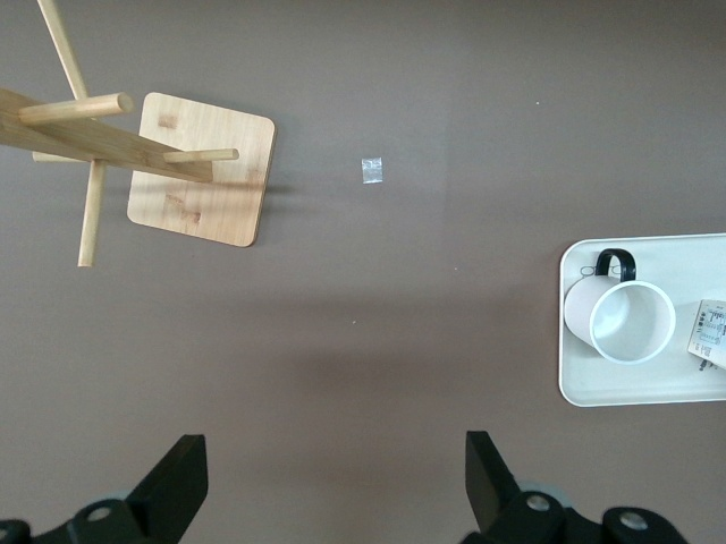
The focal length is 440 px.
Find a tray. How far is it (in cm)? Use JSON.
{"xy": [686, 265], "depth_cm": 55.2}
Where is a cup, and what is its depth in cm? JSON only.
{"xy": [624, 316], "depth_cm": 56.3}
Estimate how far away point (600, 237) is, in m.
0.549
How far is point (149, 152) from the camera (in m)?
0.378
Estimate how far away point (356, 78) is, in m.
0.525
